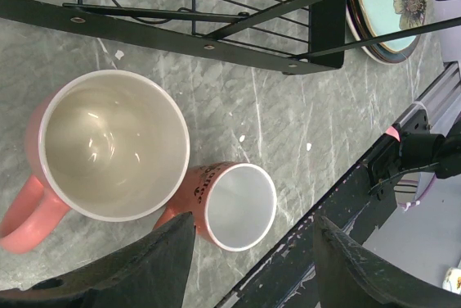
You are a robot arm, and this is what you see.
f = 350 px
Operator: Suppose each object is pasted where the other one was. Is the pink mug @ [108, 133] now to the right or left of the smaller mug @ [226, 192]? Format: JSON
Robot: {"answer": "right"}
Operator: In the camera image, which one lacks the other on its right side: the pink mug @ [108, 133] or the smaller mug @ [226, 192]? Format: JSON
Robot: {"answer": "the smaller mug"}
